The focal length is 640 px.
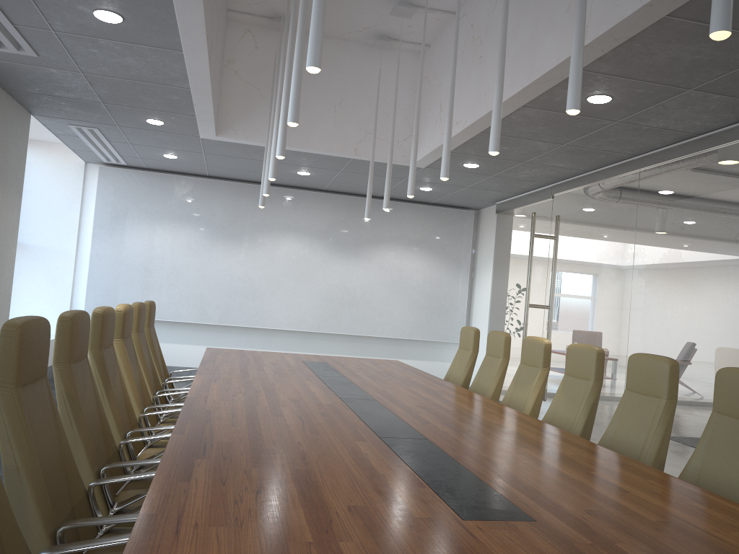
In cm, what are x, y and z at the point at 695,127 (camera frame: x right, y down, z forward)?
(309, -142, 608)

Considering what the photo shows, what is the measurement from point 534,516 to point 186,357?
31.4ft

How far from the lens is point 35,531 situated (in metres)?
2.31

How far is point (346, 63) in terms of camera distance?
8430mm

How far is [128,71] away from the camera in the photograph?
5890 millimetres

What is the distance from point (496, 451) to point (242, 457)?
4.22ft

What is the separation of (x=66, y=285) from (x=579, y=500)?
10.0 meters

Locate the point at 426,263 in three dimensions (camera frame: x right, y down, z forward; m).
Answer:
(1.04, -0.24, 11.73)

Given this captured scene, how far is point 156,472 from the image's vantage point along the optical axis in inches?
91.9

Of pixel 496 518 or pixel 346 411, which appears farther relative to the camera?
pixel 346 411

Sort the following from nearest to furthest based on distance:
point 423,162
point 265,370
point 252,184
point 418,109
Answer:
point 265,370
point 418,109
point 423,162
point 252,184

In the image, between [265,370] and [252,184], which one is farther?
[252,184]

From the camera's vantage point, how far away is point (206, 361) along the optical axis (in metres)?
5.99

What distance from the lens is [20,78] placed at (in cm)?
637

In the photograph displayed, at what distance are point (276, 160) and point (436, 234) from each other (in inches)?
247

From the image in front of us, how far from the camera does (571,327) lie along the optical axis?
8.43m

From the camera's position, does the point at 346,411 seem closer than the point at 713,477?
No

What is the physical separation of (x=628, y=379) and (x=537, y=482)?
190 cm

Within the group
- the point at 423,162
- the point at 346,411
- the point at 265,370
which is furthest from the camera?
the point at 423,162

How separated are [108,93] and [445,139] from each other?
3.70 m

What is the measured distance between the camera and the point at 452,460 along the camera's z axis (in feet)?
9.57

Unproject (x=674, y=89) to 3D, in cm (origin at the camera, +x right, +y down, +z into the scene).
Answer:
(246, -151, 517)

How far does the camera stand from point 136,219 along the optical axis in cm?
1067
